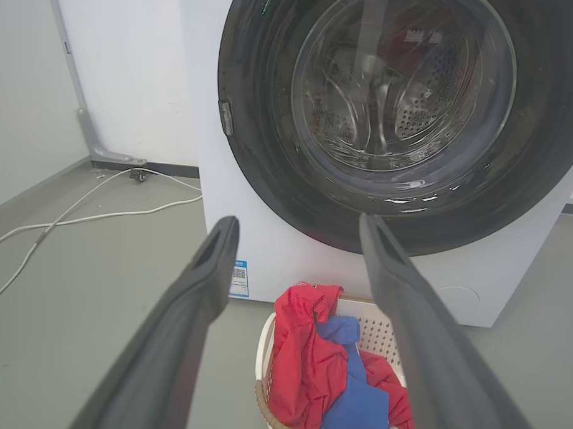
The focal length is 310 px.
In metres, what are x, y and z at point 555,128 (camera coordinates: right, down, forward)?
(0.351, -0.113, 0.356)

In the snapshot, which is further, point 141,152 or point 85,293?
point 141,152

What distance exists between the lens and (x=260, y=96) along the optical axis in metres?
0.42

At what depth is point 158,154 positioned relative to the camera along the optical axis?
122.2 centimetres

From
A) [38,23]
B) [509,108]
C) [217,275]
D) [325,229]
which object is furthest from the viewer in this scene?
[38,23]

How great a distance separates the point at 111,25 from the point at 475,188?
1.15m

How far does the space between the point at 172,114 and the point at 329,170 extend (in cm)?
82.2

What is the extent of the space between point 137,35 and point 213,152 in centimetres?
75.2

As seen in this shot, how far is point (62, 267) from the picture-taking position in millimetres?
838

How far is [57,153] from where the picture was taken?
1.09 meters

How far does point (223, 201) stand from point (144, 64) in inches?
29.64

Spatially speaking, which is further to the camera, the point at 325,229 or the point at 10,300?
the point at 10,300

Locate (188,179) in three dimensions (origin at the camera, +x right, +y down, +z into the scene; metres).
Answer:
(-0.390, -0.139, 1.248)

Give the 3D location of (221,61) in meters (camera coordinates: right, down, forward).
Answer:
(-0.086, -0.201, 0.399)

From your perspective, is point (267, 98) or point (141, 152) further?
point (141, 152)

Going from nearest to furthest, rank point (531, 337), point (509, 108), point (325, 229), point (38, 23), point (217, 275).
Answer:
point (217, 275), point (509, 108), point (325, 229), point (531, 337), point (38, 23)

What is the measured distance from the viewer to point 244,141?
45.1 cm

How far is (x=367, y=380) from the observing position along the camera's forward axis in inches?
20.17

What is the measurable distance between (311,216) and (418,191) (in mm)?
182

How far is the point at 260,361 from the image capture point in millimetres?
430

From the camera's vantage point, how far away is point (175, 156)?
3.989 ft

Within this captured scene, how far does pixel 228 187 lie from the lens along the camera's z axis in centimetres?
54.1

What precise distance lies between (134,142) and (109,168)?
0.17 meters
